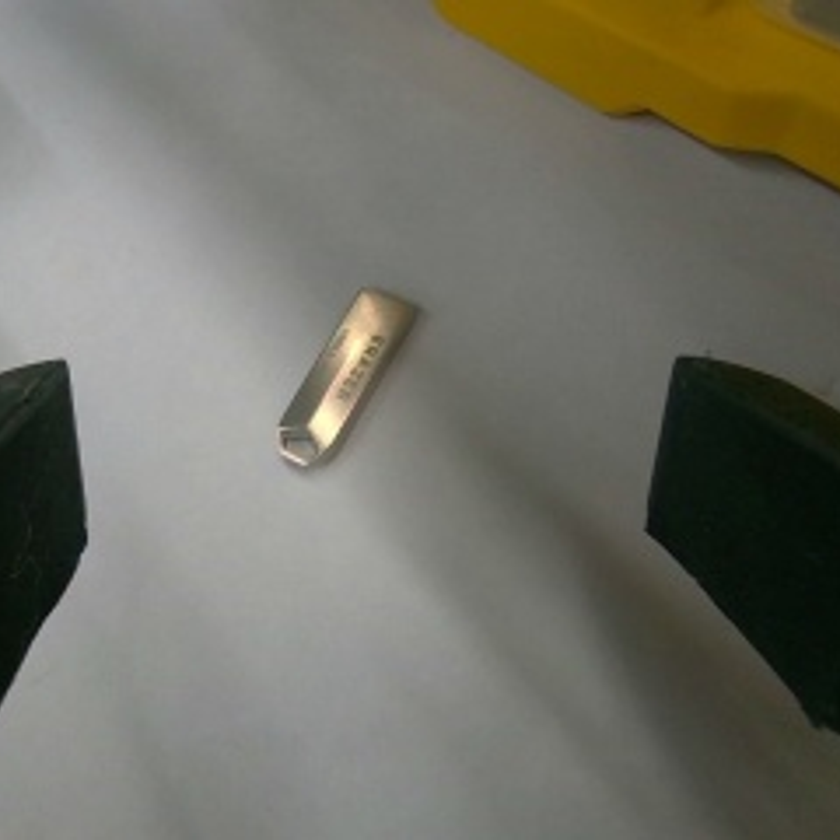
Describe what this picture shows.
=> A small shiny metal object that looks like a USB flash drive lies on a pale surface between two dark gripper fingers, with part of a yellow object in the upper right corner.
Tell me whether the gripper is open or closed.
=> The gripper is open, with its two fingers spread apart.
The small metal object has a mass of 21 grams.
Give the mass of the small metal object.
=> The small metal object has a mass of 21 grams.
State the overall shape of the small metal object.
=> It is a slim, elongated bar with an angular hole at one end.
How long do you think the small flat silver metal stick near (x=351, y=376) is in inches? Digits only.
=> 1.6
